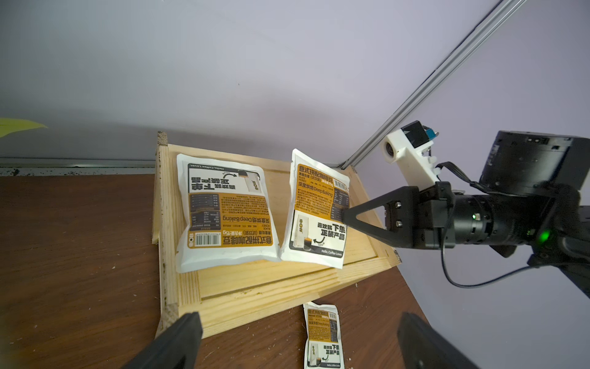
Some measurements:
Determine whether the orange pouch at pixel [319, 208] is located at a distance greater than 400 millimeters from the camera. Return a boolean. false
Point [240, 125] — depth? about 458 millimeters
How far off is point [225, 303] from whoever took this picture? about 177 millimeters
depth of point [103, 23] about 250 millimeters
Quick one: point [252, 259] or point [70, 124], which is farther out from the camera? point [70, 124]
